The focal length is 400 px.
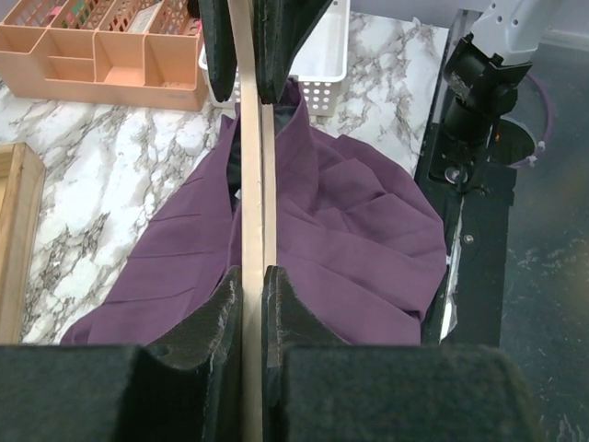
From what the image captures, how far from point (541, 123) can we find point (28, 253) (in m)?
0.749

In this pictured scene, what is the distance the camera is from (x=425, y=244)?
1.569ft

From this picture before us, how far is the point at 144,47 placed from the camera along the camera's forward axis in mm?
588

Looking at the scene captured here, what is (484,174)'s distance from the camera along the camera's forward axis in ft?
1.841

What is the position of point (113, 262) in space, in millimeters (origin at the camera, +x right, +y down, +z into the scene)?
(-228, 53, 491)

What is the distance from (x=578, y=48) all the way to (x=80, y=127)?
0.852 meters

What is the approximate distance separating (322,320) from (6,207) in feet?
1.323

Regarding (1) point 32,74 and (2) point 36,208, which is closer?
(2) point 36,208

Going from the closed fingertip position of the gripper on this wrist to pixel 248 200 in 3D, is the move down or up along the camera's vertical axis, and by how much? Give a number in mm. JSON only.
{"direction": "up", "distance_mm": 27}

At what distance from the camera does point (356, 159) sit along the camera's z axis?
0.531m

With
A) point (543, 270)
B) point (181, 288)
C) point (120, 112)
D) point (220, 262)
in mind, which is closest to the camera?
point (220, 262)

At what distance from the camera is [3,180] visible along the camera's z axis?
54.8 centimetres

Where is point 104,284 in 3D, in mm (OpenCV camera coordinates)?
(-233, 78, 476)

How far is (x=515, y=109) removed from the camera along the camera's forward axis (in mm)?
634

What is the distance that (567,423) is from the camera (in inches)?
15.84

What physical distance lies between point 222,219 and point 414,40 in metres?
0.543

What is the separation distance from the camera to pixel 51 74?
0.615 metres

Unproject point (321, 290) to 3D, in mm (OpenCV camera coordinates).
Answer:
(28, 73, 420)

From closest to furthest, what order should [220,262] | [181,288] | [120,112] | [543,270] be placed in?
1. [220,262]
2. [181,288]
3. [543,270]
4. [120,112]

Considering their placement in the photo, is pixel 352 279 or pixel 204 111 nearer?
pixel 352 279

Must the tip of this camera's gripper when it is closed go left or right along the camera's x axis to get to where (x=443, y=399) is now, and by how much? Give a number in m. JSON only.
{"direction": "right", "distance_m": 0.025}

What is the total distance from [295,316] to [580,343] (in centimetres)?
48.2

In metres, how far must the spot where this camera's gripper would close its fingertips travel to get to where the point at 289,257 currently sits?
0.287

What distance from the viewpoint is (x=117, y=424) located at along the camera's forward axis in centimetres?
2.9

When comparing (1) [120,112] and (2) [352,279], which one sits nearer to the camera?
(2) [352,279]

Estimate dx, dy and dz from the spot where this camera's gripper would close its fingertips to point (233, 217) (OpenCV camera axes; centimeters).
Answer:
(-4.6, -2.4, 23.6)

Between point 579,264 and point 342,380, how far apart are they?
0.576m
